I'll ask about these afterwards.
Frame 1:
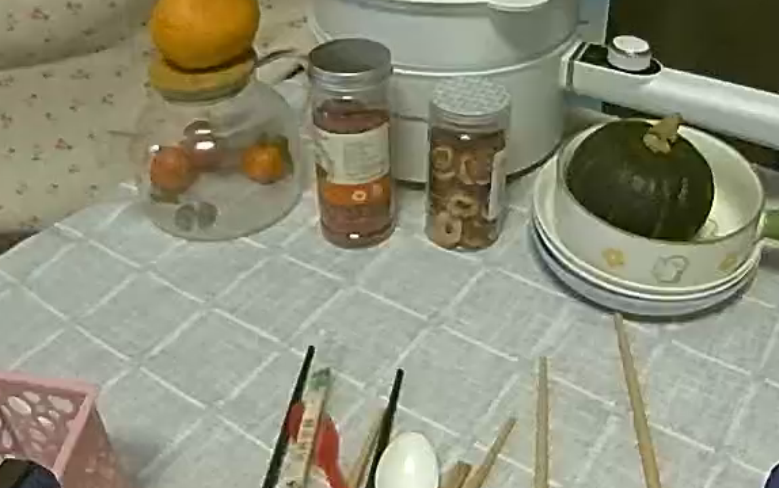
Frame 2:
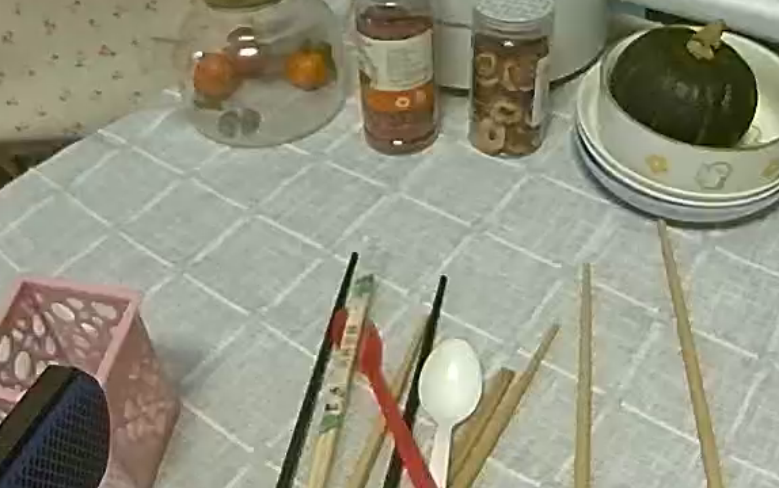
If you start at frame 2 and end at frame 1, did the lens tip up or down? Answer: Up
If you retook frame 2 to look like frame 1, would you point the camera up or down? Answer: Up
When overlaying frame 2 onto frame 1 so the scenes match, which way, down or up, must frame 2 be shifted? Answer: Down
